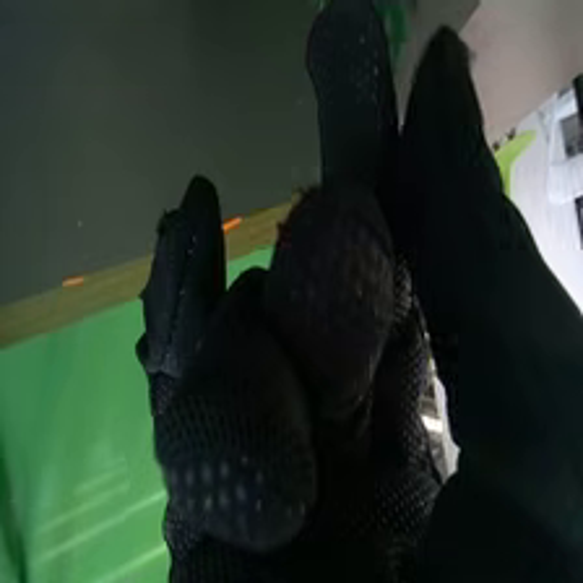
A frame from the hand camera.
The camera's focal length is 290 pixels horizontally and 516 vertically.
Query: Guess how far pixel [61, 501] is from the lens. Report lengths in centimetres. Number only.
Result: 109.4
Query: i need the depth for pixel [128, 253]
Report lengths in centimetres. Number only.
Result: 27.2
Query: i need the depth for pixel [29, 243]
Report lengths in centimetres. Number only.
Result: 20.1
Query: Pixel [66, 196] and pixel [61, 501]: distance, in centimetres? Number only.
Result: 126.9
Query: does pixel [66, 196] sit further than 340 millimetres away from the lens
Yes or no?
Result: no
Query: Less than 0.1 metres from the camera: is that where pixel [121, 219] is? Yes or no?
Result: no
